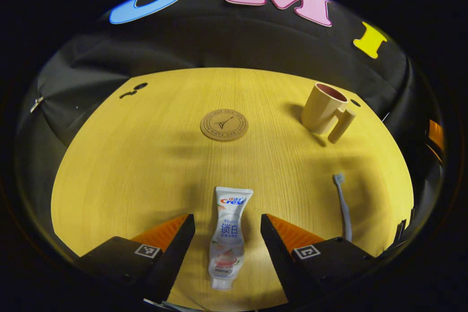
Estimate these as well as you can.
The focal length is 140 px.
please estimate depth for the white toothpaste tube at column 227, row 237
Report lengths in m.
0.132 m
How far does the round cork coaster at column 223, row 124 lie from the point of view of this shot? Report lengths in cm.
26.6 cm
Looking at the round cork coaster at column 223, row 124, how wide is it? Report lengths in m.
0.090 m
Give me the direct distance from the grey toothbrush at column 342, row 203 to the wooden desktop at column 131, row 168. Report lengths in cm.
35.0 cm
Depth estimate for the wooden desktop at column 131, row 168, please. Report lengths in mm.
194 mm
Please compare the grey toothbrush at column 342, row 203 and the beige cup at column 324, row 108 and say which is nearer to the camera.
the grey toothbrush
